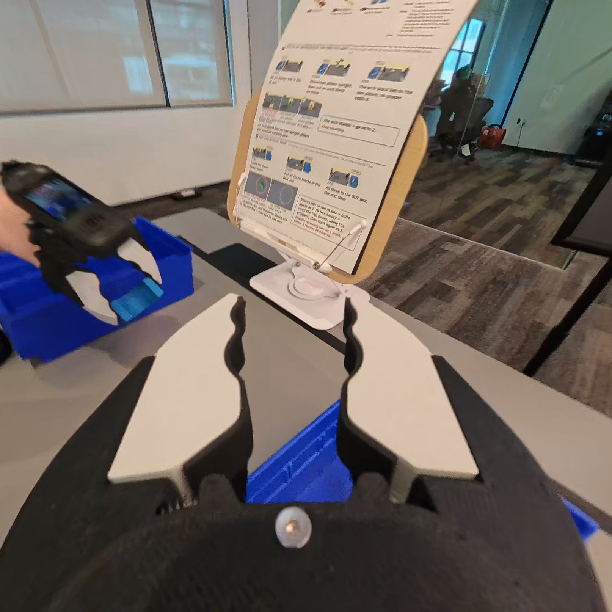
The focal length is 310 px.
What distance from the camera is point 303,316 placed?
0.578 meters

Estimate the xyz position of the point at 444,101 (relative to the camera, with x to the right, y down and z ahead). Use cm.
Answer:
(223.2, -329.6, 506.9)

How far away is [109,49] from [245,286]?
2.925m

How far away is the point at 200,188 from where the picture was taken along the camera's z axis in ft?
11.087

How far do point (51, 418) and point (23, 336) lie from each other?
0.120m

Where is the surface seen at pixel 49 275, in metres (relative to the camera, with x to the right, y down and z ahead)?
(-0.262, -0.031, 0.307)

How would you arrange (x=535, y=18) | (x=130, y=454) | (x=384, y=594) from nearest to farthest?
(x=384, y=594), (x=130, y=454), (x=535, y=18)

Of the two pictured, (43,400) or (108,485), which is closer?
(108,485)

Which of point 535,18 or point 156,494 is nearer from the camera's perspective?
point 156,494

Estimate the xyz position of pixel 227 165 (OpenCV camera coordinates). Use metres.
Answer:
(-0.871, -1.567, 3.426)

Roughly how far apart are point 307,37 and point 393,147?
0.246 metres

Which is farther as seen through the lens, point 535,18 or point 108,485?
point 535,18

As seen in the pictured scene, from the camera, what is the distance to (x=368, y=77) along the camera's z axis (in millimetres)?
408

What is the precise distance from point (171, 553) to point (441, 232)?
3.070m

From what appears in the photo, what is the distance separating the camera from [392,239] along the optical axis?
8.477ft

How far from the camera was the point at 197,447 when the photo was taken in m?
0.065

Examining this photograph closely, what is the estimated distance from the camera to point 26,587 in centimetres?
4.4

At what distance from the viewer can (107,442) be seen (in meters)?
0.066

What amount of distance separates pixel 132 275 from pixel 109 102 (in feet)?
9.666

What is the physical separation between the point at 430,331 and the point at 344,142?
1.162 ft

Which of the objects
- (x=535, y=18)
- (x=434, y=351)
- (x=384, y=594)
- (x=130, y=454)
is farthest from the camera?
(x=535, y=18)

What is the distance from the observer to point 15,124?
2.109 meters

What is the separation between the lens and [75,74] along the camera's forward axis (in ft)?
7.480
